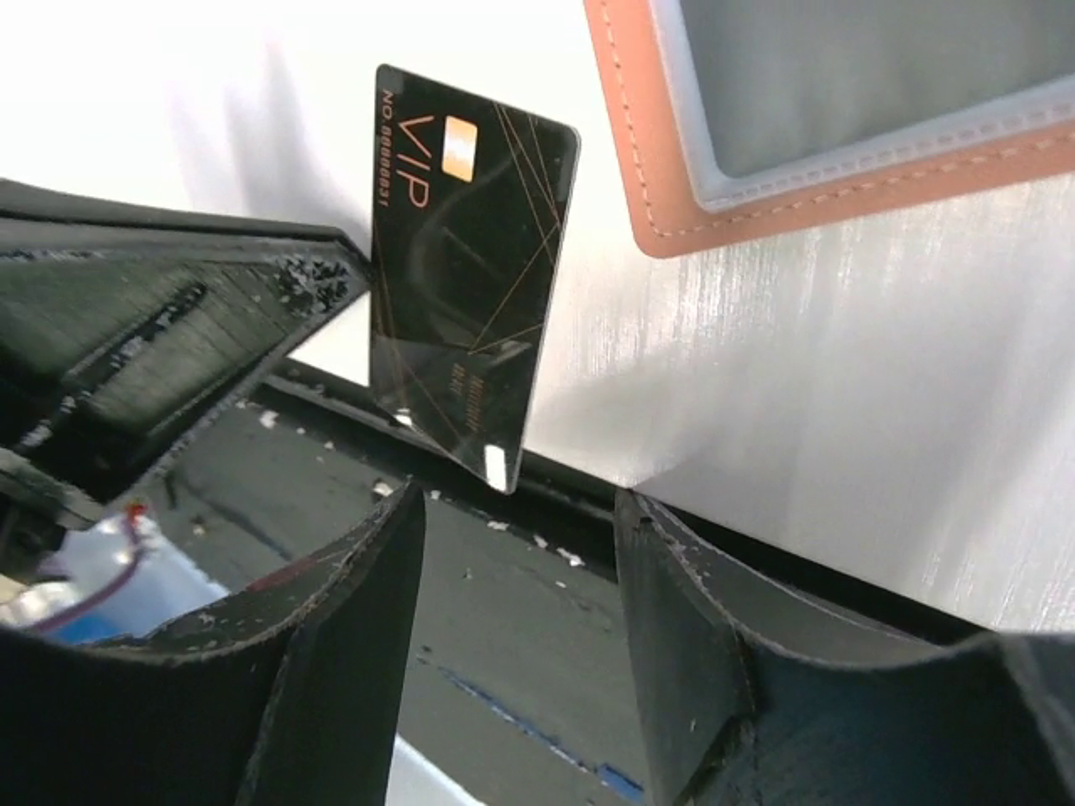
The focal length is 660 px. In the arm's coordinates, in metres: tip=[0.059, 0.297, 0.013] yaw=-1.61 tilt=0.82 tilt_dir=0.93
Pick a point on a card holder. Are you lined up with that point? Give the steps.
Card holder: pixel (766, 116)
Spot straight below the gripper: (541, 485)
Gap right in the image ≈ 0.045 m
Gap up in the image ≈ 0.080 m
Image right, in the arm's axes = (cos(yaw), sin(yaw)) = (cos(-1.61), sin(-1.61)) = (-0.039, -0.999)
Image up, in the arm's axes = (-sin(yaw), cos(yaw)) = (0.999, -0.039)
Move = gap right · image right + gap up · image up = 0.045 · (-0.039, -0.999) + 0.080 · (0.999, -0.039) = (0.078, -0.048) m
Goal = tip + move = (0.059, 0.297) + (0.078, -0.048) = (0.137, 0.249) m
Distance to move = √(0.078² + (-0.048)²) = 0.092 m
Lined up (within 0.02 m)? 0.092 ≥ 0.02, so no
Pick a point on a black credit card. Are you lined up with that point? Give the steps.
Black credit card: pixel (472, 172)
Spot straight below the gripper: (541, 485)
Gap right in the image ≈ -0.016 m
Gap up in the image ≈ 0.067 m
Image right, in the arm's axes = (cos(yaw), sin(yaw)) = (cos(-1.61), sin(-1.61)) = (-0.039, -0.999)
Image up, in the arm's axes = (-sin(yaw), cos(yaw)) = (0.999, -0.039)
Move = gap right · image right + gap up · image up = -0.016 · (-0.039, -0.999) + 0.067 · (0.999, -0.039) = (0.068, 0.013) m
Goal = tip + move = (0.059, 0.297) + (0.068, 0.013) = (0.127, 0.310) m
Distance to move = √(0.068² + 0.013²) = 0.069 m
Lined up (within 0.02 m)? 0.069 ≥ 0.02, so no
